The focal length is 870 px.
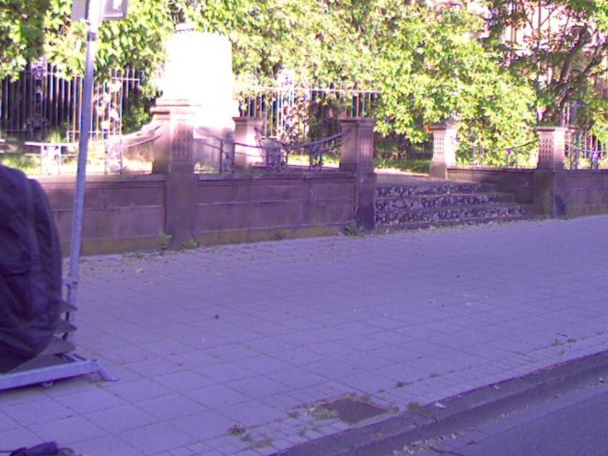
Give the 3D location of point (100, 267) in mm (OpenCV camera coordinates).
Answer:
(-1875, 348, 8016)

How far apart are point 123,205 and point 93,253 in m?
0.60

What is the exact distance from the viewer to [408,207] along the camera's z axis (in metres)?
12.8

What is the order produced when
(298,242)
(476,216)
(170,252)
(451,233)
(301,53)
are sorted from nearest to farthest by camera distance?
1. (170,252)
2. (298,242)
3. (451,233)
4. (476,216)
5. (301,53)

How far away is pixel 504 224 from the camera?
1302 cm

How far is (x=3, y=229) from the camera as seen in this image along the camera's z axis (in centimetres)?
804

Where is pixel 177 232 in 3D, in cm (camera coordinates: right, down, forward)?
(-136, 4, 941)

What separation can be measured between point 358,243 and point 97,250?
3.11 meters

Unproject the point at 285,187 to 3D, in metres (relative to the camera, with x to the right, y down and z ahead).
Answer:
(-0.23, -0.47, 10.52)

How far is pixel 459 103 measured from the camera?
18.1m

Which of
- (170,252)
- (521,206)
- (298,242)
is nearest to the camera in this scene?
(170,252)

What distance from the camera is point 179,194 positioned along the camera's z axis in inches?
369

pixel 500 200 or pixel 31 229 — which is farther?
pixel 500 200

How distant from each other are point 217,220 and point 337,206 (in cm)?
198

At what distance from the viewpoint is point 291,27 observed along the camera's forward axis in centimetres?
3078

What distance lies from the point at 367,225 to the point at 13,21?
5.64 metres

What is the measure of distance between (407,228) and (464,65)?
25.8 ft

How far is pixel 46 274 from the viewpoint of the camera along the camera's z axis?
24.5 ft

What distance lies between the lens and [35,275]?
24.3ft

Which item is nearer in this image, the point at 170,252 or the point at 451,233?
the point at 170,252

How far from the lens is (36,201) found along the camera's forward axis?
8263 millimetres

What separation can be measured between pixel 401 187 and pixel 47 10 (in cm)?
596

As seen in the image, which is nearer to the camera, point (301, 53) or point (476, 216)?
point (476, 216)
